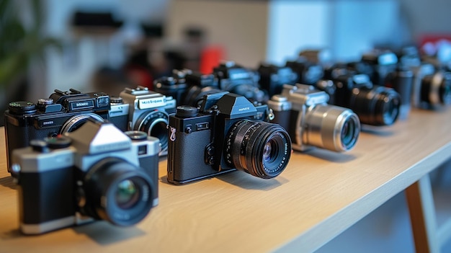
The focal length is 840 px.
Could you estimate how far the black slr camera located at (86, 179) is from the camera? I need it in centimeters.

Around 80.4 centimeters.

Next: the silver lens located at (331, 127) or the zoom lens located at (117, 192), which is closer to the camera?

The zoom lens.

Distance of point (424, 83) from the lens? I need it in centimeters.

Around 138.7 centimeters.

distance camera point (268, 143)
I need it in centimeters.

Around 95.8 centimeters.

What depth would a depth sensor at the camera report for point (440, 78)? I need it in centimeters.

Around 136.3 centimeters.

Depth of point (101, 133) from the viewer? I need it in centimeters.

Around 81.2 centimeters.

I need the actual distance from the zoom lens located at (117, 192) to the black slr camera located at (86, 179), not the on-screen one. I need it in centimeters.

Around 3.3 centimeters.

